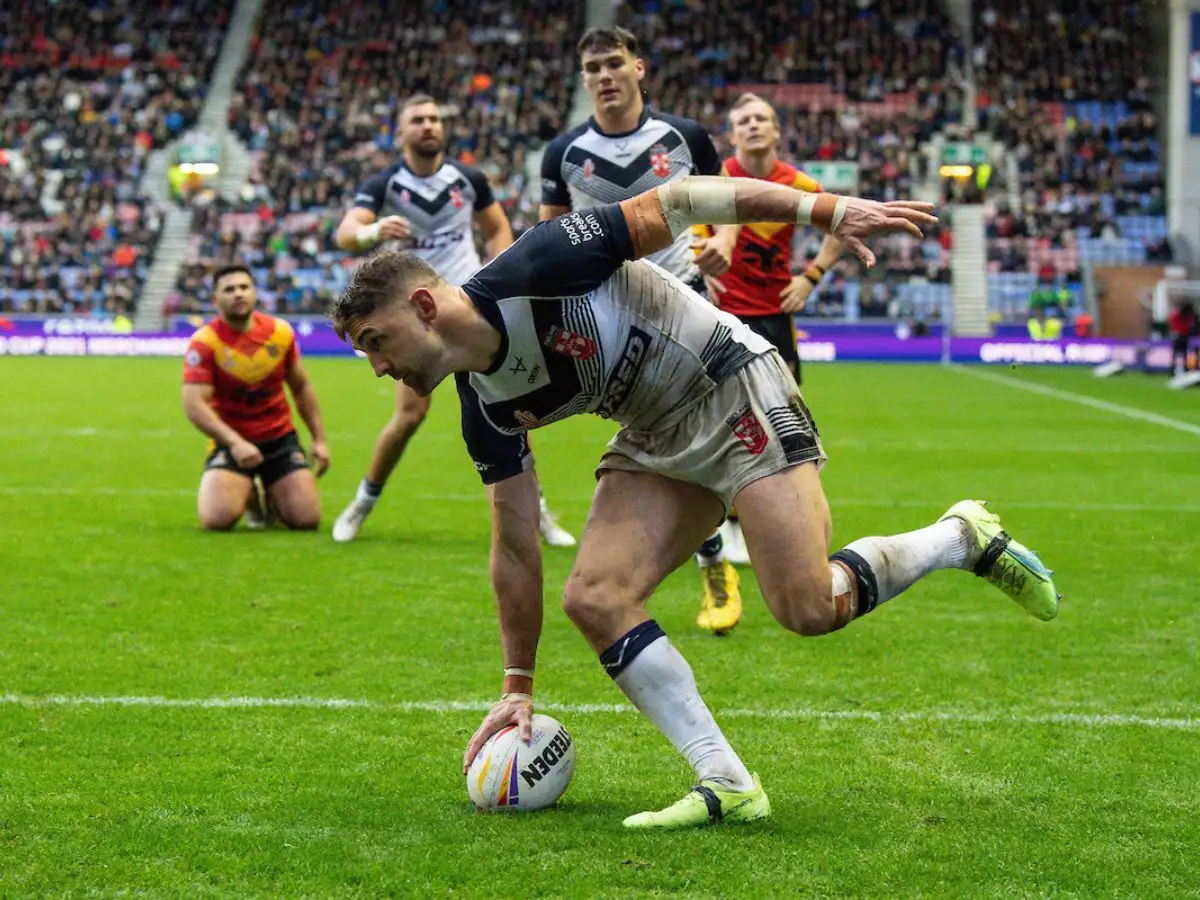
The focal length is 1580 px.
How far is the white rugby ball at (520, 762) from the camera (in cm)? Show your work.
Opposite edges: (468, 770), (574, 770)
Physical size ≈ 30.3 cm
Size in the image = 574 − 468 = 106 px
Distance = focal length × physical size / size in the image = 1580 × 30.3 / 106 = 451.6 cm
